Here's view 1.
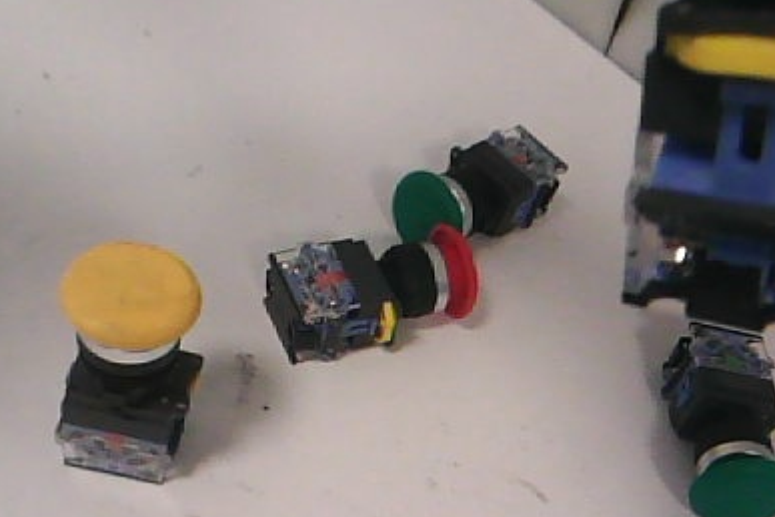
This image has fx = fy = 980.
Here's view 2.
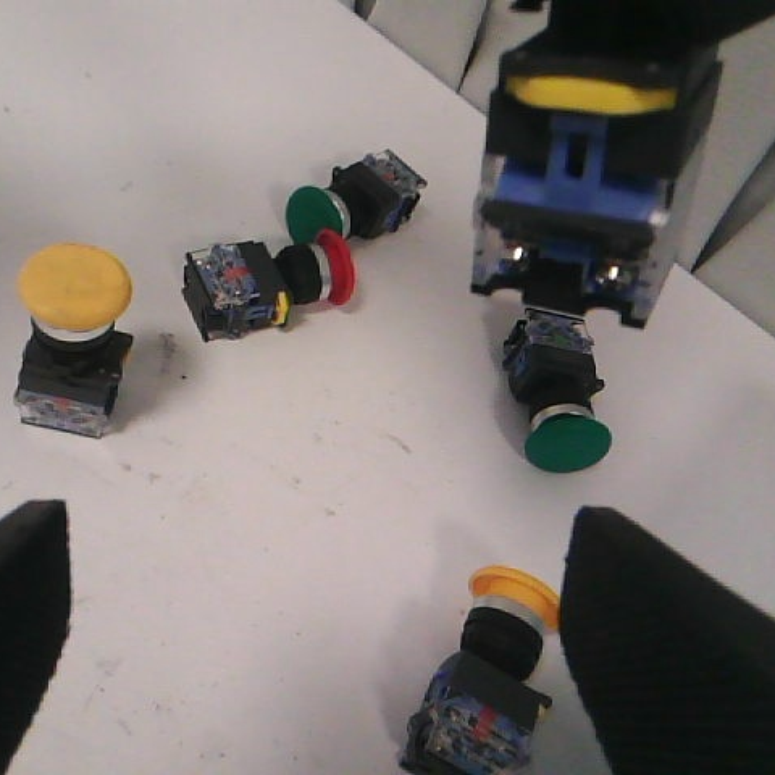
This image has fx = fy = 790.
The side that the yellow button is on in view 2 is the left.
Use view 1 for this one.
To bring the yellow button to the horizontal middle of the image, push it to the right.
